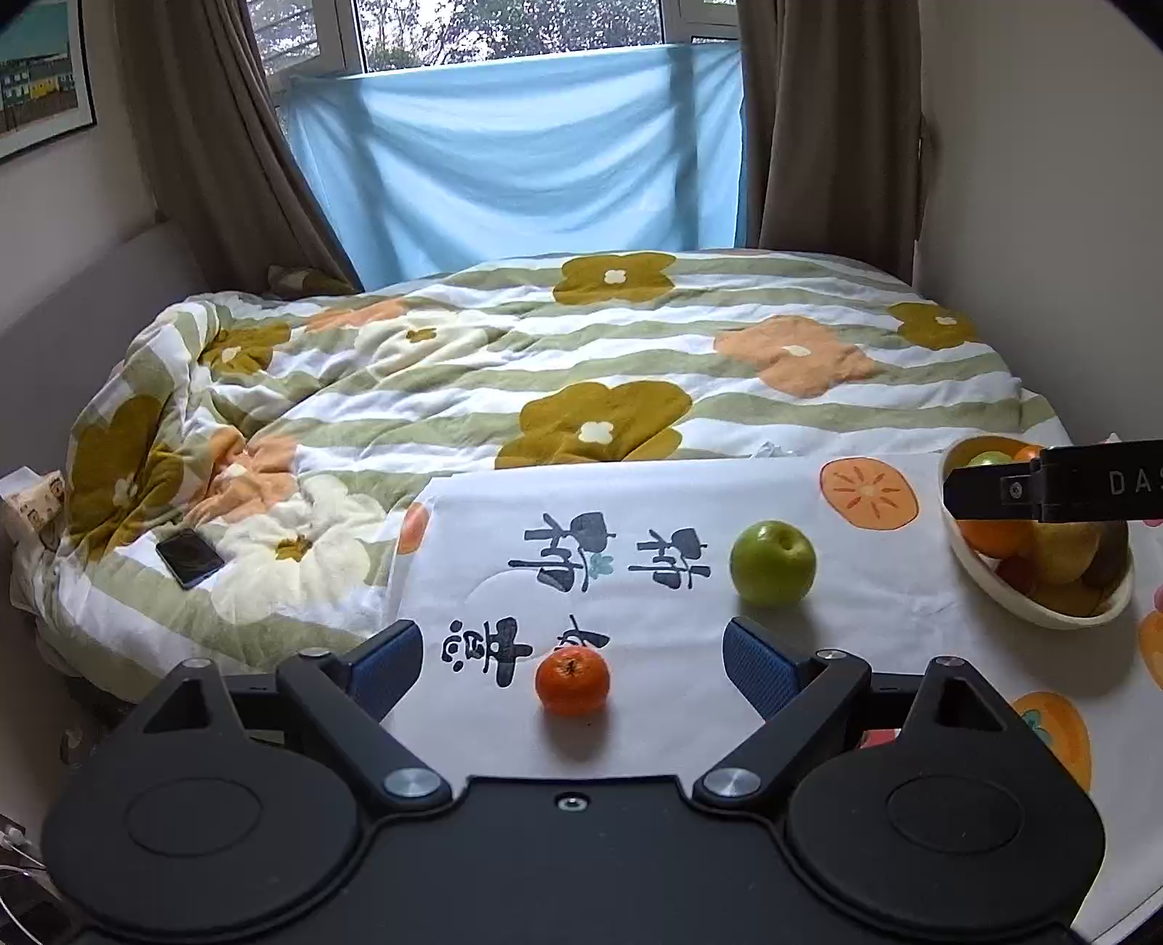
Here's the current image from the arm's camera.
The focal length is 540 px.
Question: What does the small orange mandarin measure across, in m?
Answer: 0.039 m

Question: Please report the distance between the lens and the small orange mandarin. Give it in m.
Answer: 0.267 m

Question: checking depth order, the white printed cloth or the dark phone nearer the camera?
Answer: the white printed cloth

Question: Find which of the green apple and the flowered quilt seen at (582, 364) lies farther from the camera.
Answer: the flowered quilt

